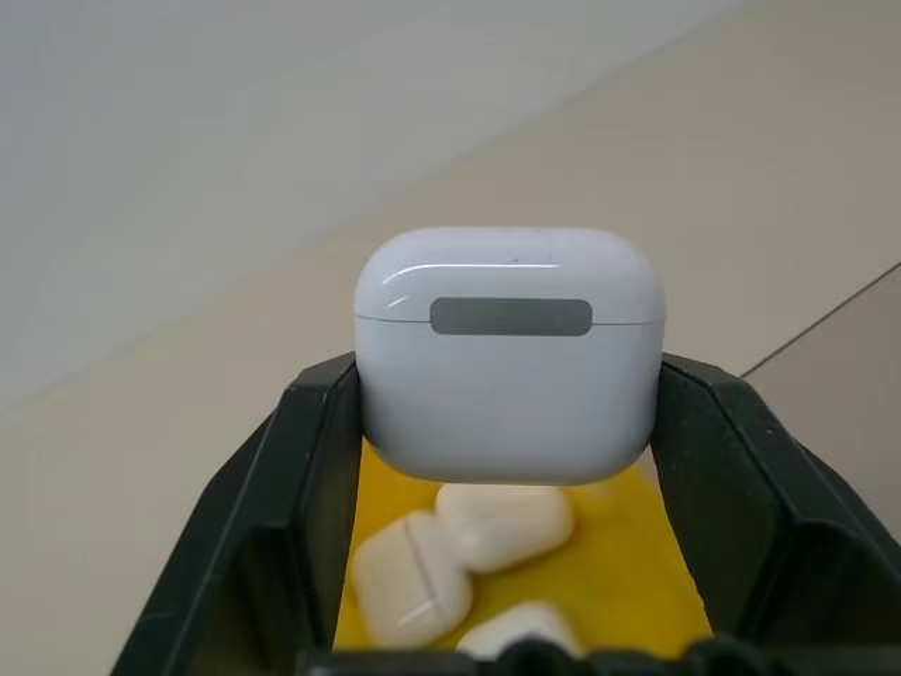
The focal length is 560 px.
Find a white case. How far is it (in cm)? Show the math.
Pixel: (511, 341)
Edges: (356, 356), (660, 356)
Span in pixels = 660 - 356 = 304 px
Actual span ≈ 4.7 cm
Distance from the camera = focal length × actual span / span in pixels = 560 × 4.7 / 304 = 8.7 cm
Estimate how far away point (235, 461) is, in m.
0.068
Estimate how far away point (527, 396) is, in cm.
8.5
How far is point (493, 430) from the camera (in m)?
0.087
